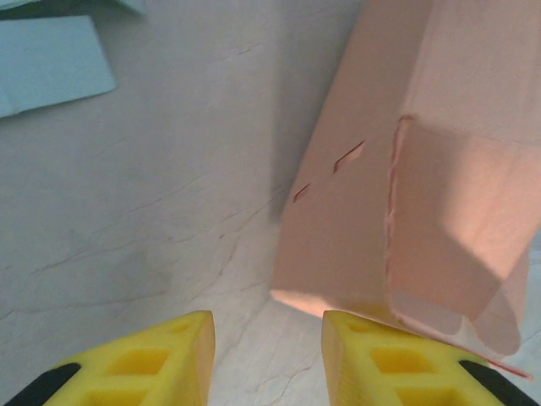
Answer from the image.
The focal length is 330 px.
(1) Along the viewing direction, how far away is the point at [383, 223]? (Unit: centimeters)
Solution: roughly 8.0 centimeters
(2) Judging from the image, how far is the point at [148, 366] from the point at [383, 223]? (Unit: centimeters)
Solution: roughly 6.3 centimeters
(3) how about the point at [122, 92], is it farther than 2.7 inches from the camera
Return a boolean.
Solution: true
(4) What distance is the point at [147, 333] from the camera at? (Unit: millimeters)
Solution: roughly 76 millimeters
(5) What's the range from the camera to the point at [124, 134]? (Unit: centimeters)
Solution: roughly 16.4 centimeters
